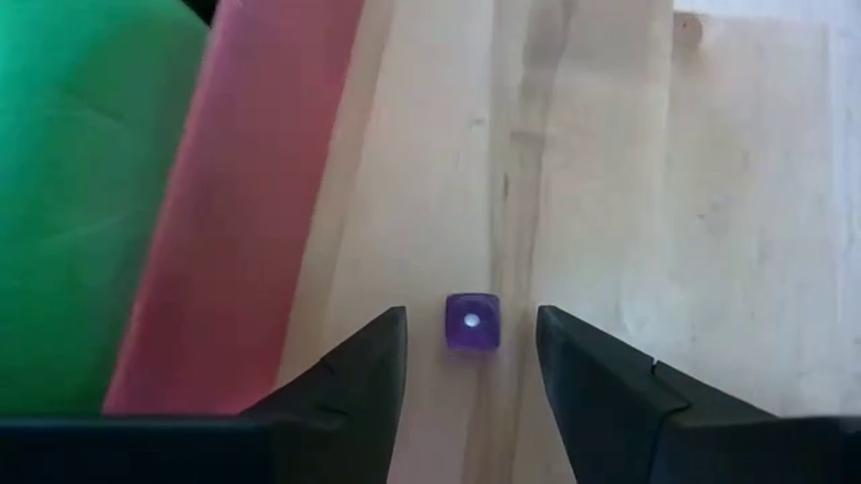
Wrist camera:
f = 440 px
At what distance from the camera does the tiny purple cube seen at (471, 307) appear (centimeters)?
10.4 centimeters.

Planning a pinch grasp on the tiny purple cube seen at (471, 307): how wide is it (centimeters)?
1.3 centimeters.

